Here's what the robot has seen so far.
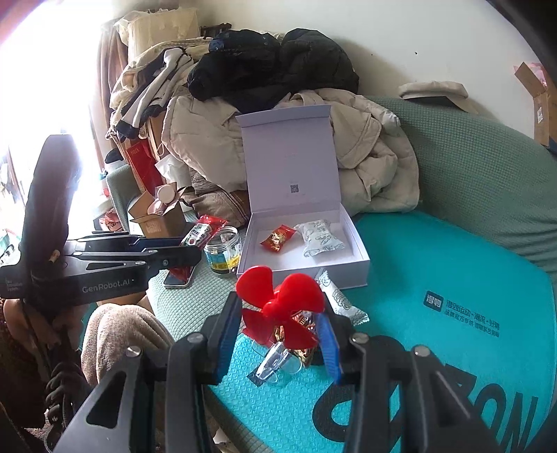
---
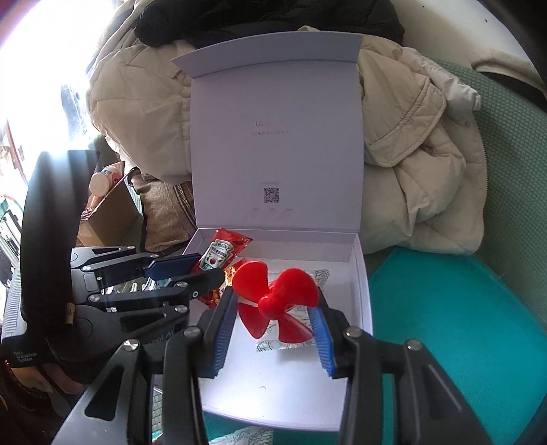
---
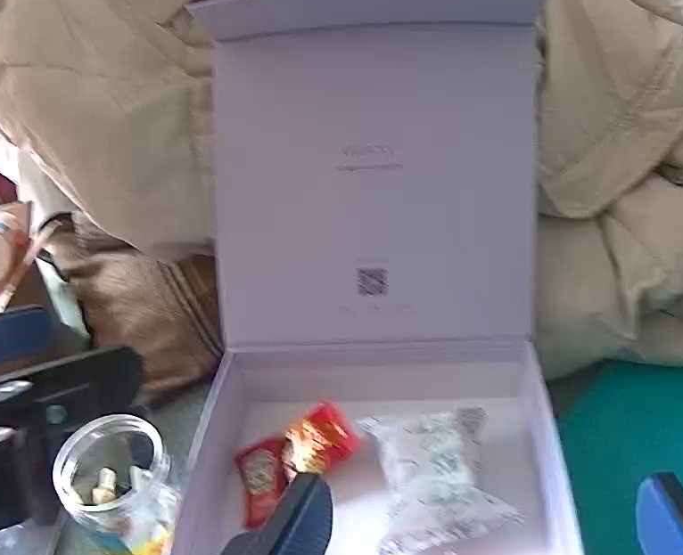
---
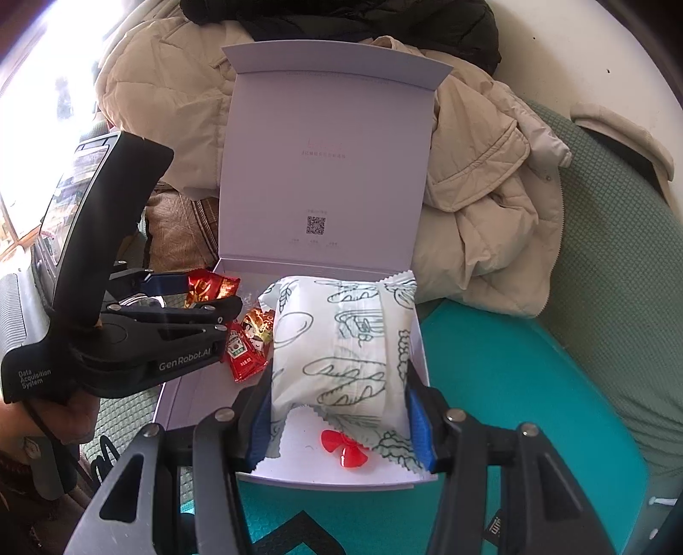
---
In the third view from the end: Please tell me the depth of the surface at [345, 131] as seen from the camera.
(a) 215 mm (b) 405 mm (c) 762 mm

(a)

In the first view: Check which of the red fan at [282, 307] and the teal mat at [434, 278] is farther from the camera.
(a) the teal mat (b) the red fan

(a)

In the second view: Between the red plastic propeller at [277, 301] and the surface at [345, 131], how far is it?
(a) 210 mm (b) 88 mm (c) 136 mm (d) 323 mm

(a)

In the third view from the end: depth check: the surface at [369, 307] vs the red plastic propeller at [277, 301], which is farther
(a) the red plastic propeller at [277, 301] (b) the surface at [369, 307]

(b)

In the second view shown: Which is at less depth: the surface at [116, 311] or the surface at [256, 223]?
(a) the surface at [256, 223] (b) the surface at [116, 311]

(b)

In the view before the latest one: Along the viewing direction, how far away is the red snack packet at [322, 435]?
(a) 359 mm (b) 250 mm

(a)

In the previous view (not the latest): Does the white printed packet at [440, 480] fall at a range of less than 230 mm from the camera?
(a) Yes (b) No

(b)

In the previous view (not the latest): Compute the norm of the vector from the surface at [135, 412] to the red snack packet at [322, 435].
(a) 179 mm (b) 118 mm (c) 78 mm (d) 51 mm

(a)

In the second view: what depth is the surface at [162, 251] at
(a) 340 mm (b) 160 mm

(a)

